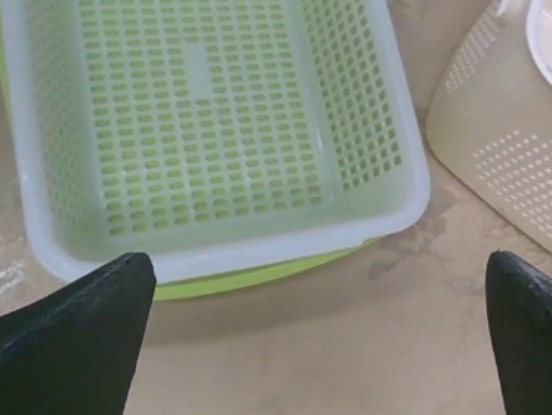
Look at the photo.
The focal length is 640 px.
(1) depth from camera for the surface at <49, 55>
[inches] Digits only.
Solution: 17.9
(2) How far away from the viewer does the green perforated basket located at <191, 49> sit in inches? Digits only. If something is missing from the image, reply "None".
Solution: 21.2
